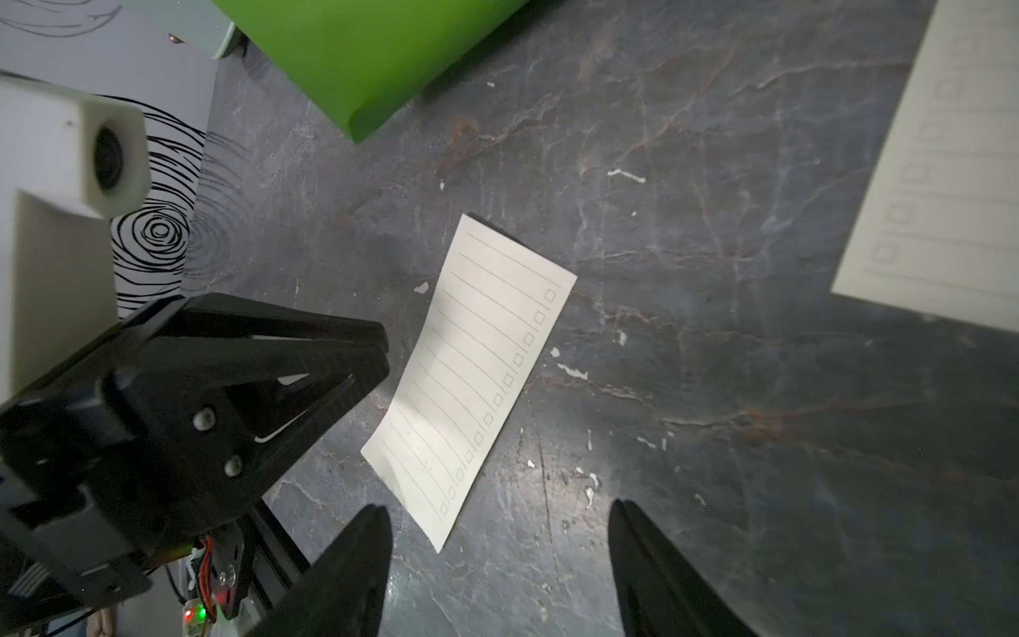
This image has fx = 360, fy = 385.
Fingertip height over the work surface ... 52 millimetres
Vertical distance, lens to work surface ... 135 millimetres
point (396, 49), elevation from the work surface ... 49 millimetres
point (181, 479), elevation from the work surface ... 94 millimetres
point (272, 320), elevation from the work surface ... 68 millimetres
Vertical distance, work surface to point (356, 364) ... 48 millimetres
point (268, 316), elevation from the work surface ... 69 millimetres
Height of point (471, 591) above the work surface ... 0 millimetres
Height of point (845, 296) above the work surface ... 0 millimetres
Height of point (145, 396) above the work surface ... 107 millimetres
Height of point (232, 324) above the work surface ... 79 millimetres
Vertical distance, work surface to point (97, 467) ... 114 millimetres
